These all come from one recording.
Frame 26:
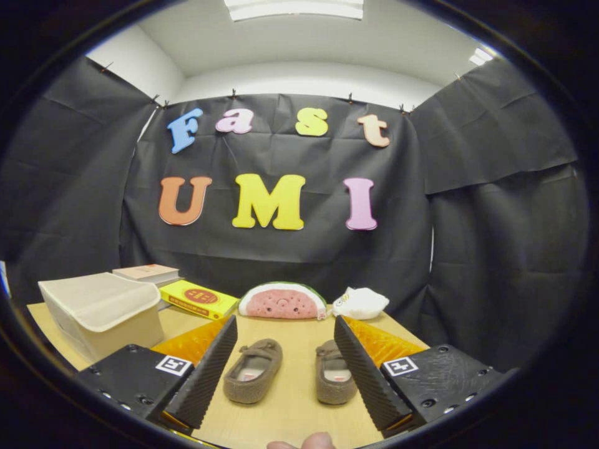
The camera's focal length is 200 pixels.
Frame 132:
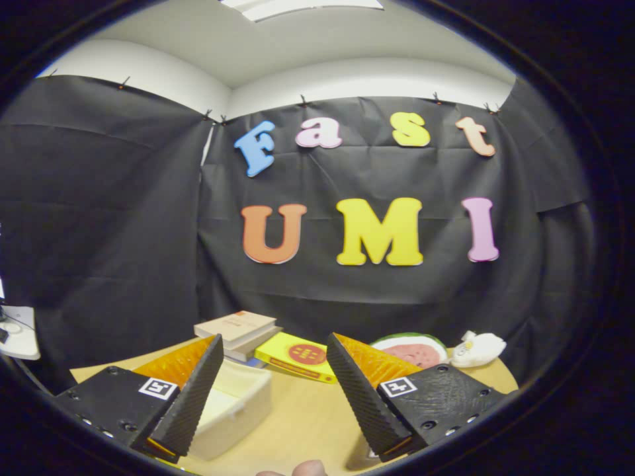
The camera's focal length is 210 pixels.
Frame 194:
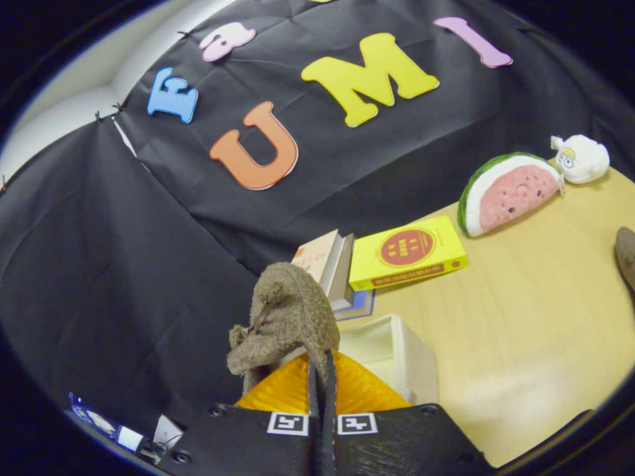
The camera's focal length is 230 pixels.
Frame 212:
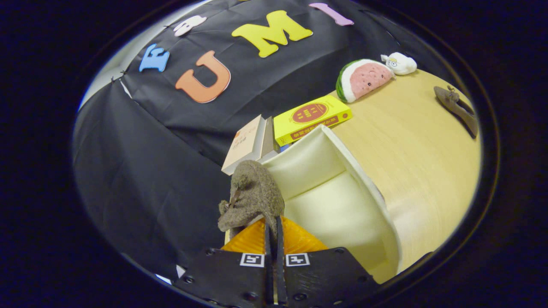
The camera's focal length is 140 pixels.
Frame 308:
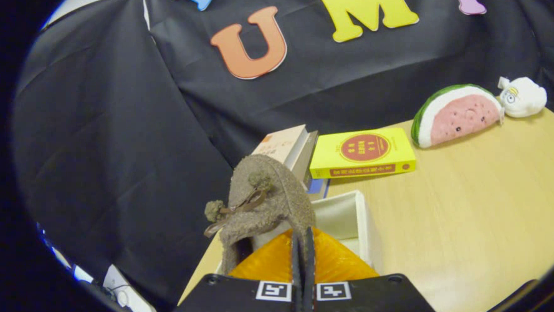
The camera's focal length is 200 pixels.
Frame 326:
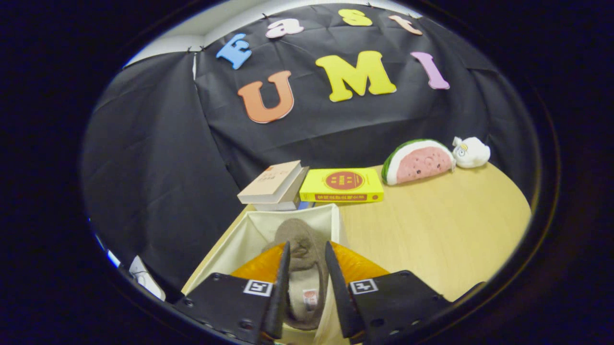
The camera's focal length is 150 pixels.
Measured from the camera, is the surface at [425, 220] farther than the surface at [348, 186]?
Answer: No
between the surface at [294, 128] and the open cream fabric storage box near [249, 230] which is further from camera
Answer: The surface at [294, 128]
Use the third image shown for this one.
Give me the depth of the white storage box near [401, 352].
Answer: 22.3 cm
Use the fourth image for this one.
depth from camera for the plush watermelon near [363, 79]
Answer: 35.9 cm
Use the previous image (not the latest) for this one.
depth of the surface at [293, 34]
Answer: 64.9 cm
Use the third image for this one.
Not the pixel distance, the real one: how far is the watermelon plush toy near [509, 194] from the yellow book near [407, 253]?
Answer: 30.3 cm
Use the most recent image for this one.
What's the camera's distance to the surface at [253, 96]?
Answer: 74.2 cm
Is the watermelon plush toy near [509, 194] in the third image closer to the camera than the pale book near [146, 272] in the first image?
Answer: Yes
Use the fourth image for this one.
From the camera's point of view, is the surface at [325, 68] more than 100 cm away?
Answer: No
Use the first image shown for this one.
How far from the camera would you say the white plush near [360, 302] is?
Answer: 60.1 cm
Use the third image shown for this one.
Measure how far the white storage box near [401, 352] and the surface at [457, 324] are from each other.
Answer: 20.5 cm
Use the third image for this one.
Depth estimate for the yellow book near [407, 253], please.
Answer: 52.0 cm
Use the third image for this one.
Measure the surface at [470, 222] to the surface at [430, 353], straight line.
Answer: 35.3 cm
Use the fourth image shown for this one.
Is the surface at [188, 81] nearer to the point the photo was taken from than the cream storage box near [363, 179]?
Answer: No
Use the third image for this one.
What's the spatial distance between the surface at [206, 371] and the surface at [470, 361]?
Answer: 97.9 cm
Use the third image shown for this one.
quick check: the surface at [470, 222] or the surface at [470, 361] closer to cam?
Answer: The surface at [470, 361]
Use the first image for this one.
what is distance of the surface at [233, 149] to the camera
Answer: 104.3 cm
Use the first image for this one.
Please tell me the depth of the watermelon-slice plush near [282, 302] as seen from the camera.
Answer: 62.3 cm
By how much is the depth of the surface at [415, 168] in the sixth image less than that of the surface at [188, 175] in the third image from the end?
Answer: 29.4 cm
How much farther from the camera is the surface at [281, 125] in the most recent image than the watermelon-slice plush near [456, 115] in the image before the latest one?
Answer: 44.5 cm
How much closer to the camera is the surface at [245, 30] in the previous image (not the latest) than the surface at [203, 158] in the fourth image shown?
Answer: 19.5 cm
